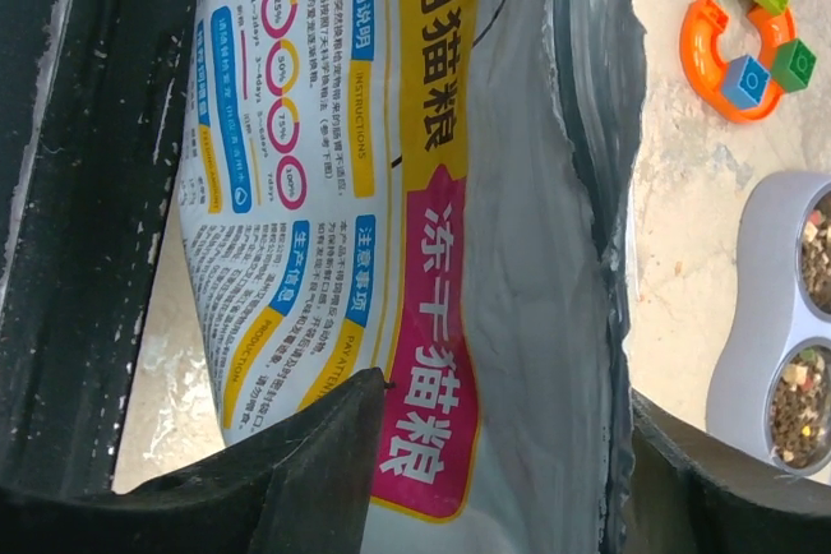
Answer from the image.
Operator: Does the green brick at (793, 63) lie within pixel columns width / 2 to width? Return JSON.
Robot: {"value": "yes"}
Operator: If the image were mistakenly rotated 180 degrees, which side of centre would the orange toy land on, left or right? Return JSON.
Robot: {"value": "left"}
